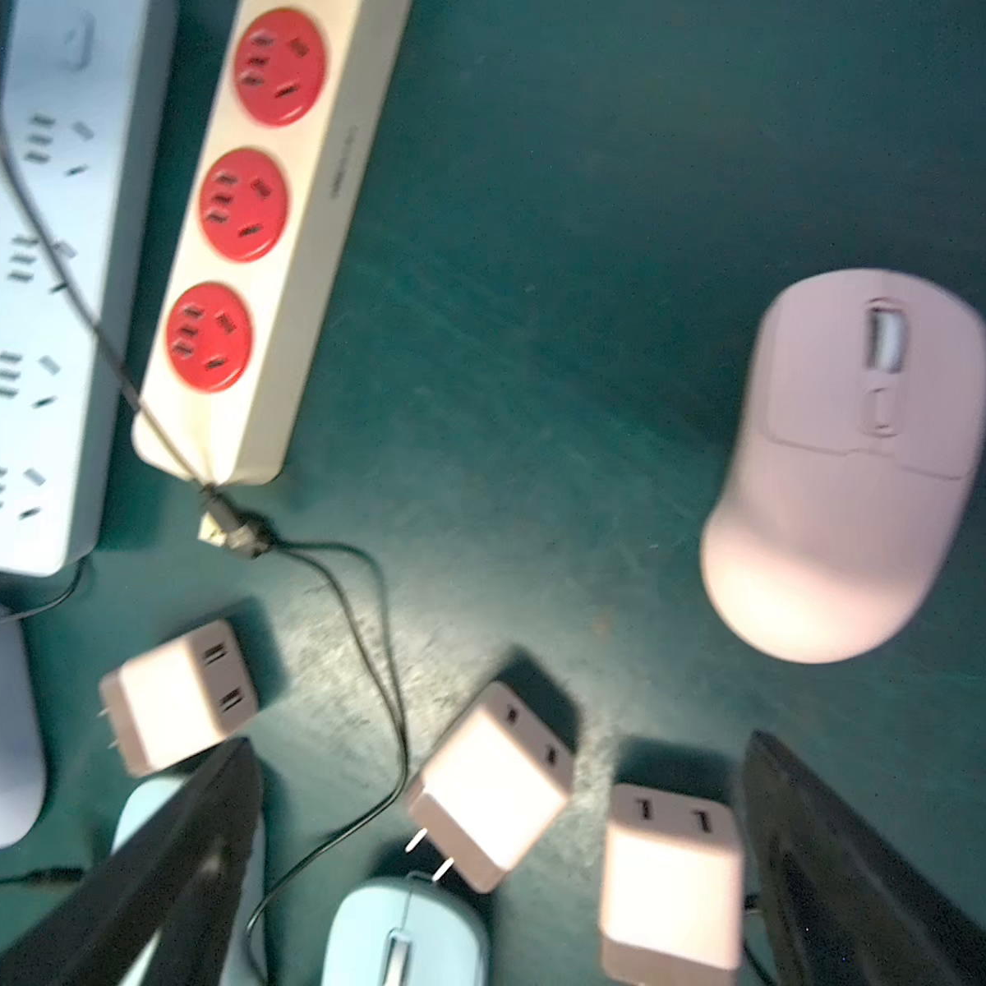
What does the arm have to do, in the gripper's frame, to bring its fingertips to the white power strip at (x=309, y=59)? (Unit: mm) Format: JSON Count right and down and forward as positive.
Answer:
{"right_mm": -65, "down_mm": -118, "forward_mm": 156}
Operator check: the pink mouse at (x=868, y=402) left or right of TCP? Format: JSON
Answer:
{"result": "right"}
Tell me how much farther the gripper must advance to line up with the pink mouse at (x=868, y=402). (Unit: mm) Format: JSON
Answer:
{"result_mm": 78}
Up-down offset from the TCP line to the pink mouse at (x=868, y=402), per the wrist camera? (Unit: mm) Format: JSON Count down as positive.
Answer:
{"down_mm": -36}
